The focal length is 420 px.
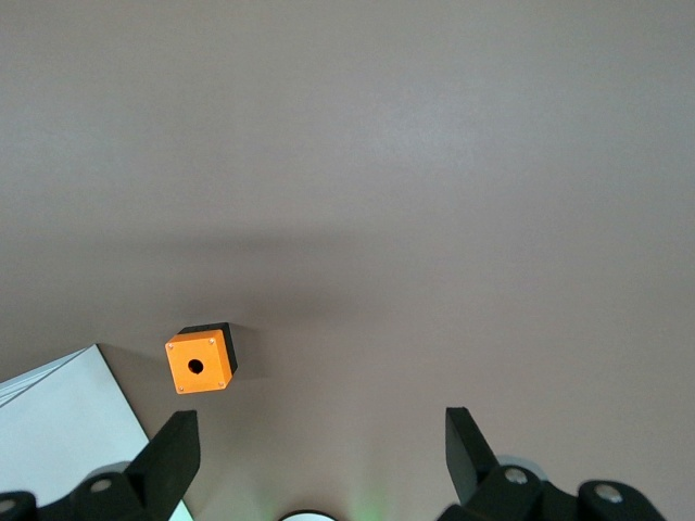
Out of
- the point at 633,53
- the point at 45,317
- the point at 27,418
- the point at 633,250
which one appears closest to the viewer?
the point at 27,418

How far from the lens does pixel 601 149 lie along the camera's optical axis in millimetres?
568

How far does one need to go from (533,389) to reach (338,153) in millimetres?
464

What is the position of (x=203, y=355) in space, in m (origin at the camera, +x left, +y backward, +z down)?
(0.202, -0.580, 0.129)

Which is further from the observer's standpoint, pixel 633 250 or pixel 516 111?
pixel 633 250

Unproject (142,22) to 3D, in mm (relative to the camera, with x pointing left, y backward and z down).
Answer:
(272, -547, -316)

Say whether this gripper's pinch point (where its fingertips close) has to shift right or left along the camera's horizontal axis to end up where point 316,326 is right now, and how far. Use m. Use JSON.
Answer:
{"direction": "left", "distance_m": 0.039}

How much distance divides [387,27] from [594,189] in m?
0.358

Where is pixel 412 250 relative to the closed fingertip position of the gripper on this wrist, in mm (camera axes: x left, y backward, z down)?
(-100, -441, -77)

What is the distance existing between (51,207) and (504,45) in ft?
2.190

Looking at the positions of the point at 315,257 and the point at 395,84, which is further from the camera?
the point at 315,257

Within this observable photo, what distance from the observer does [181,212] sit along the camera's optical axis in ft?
1.969

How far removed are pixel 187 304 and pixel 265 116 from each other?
0.298m

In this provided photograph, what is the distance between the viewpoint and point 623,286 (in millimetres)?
609

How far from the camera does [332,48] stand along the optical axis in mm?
548

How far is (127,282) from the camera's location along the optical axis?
62.4 cm

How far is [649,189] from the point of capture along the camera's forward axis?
57.8 cm

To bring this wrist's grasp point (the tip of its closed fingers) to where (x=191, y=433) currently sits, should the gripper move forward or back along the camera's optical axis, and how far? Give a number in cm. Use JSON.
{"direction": "back", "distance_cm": 1.9}

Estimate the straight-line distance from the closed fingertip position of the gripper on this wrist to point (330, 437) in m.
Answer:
0.557

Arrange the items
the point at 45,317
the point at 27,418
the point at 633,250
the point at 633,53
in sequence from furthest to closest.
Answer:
the point at 45,317 > the point at 633,250 > the point at 633,53 > the point at 27,418

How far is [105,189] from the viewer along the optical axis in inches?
23.43

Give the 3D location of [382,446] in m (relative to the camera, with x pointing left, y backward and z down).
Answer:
(-0.053, -0.675, 0.297)

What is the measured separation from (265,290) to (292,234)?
9.3 centimetres

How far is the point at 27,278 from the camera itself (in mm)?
624

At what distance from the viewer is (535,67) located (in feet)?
1.797

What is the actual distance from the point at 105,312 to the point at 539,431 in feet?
2.296
